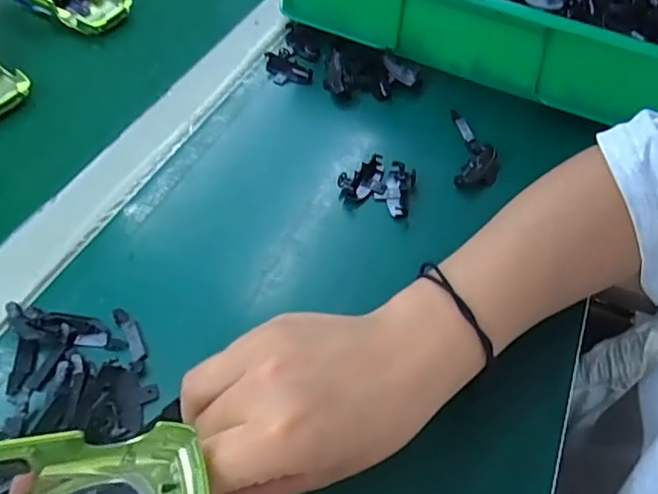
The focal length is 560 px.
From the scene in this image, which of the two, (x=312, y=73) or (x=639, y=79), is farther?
(x=312, y=73)

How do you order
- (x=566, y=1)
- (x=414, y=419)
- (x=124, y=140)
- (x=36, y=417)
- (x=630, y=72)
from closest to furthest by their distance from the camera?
(x=414, y=419) → (x=36, y=417) → (x=630, y=72) → (x=124, y=140) → (x=566, y=1)

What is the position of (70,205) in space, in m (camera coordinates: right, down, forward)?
(-0.162, -0.028, 0.381)

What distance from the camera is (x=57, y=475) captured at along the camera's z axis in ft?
0.70

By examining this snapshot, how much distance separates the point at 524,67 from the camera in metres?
0.41

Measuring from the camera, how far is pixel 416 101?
434 millimetres

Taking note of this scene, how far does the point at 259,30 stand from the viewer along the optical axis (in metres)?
0.50

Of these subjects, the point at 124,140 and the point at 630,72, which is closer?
the point at 630,72

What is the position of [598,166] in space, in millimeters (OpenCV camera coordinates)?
(164, -48, 316)

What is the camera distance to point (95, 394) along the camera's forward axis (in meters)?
0.29

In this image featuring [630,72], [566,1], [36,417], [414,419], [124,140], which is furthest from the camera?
[566,1]

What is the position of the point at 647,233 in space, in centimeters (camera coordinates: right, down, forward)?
(17.8, -0.7, 28.9)

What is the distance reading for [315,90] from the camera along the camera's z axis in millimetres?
451

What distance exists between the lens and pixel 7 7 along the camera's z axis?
0.50m

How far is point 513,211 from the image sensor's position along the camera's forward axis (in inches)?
12.17

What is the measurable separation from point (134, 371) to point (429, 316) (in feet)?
0.53

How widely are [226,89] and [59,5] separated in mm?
185

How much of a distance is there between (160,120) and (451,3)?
0.772ft

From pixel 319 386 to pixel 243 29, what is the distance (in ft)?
1.25

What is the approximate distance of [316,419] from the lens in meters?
0.22

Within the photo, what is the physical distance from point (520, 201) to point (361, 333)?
0.13 metres

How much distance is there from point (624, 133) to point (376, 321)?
186mm

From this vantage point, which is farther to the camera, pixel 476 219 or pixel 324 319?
pixel 476 219
